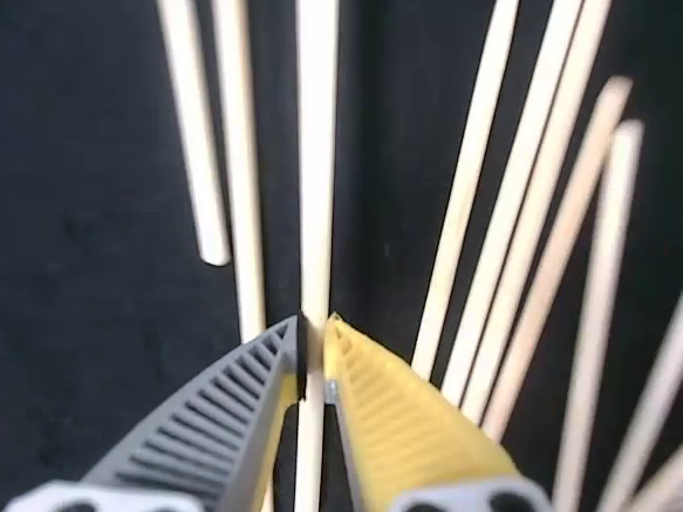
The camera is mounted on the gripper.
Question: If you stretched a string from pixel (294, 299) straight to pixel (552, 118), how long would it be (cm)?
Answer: 8.3

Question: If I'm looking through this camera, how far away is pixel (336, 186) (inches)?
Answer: 5.6

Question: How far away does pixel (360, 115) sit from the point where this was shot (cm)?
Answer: 13.7

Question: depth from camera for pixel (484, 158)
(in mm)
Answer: 139

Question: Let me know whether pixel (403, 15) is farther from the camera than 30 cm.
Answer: No

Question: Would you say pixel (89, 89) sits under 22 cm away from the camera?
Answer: Yes

